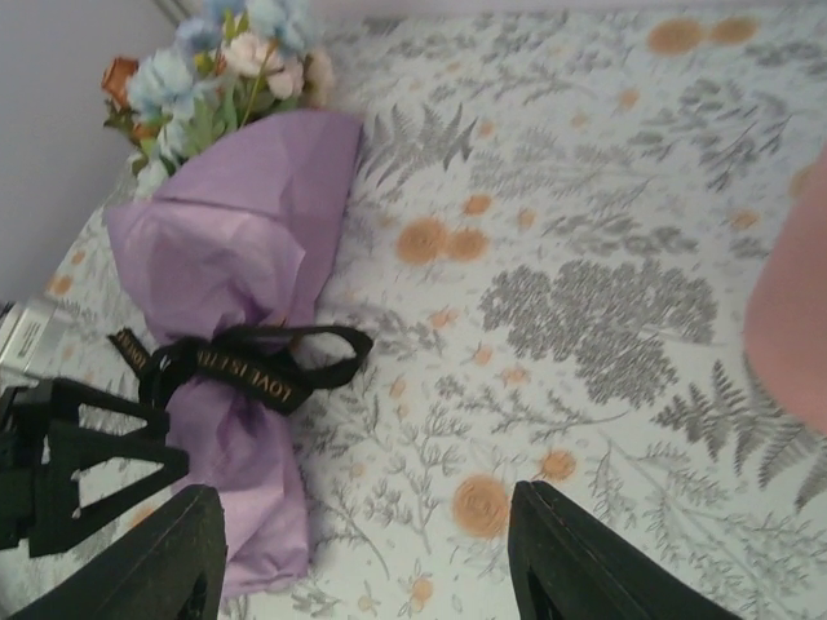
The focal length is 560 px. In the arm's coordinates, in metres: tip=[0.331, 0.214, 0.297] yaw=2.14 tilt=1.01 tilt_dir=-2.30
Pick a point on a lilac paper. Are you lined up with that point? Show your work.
Lilac paper: at (225, 246)
Where the gripper would land if lowered vertically: (575, 592)
Gap right in the image ≈ -0.216 m
Gap up in the image ≈ 0.249 m
Image right, in the arm's axes = (cos(yaw), sin(yaw)) = (cos(2.14), sin(2.14)) = (-0.539, 0.842)
Image up, in the arm's axes = (-sin(yaw), cos(yaw)) = (-0.842, -0.539)
Move = gap right * image right + gap up * image up = -0.216 * (-0.539, 0.842) + 0.249 * (-0.842, -0.539) = (-0.093, -0.316) m
Goal = tip + move = (0.331, 0.214) + (-0.093, -0.316) = (0.238, -0.102) m
Length of the move = sqrt((-0.093)^2 + (-0.316)^2) = 0.329 m
Lined up (within 0.02 m)? 0.329 >= 0.02, so no
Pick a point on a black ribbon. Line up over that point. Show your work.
Black ribbon: at (233, 361)
Where the gripper would land if lowered vertically: (575, 592)
Gap right in the image ≈ -0.211 m
Gap up in the image ≈ 0.155 m
Image right, in the arm's axes = (cos(yaw), sin(yaw)) = (cos(2.14), sin(2.14)) = (-0.539, 0.842)
Image up, in the arm's axes = (-sin(yaw), cos(yaw)) = (-0.842, -0.539)
Move = gap right * image right + gap up * image up = -0.211 * (-0.539, 0.842) + 0.155 * (-0.842, -0.539) = (-0.017, -0.261) m
Goal = tip + move = (0.331, 0.214) + (-0.017, -0.261) = (0.314, -0.047) m
Length of the move = sqrt((-0.017)^2 + (-0.261)^2) = 0.262 m
Lined up before the move (within 0.02 m)? 0.262 >= 0.02, so no
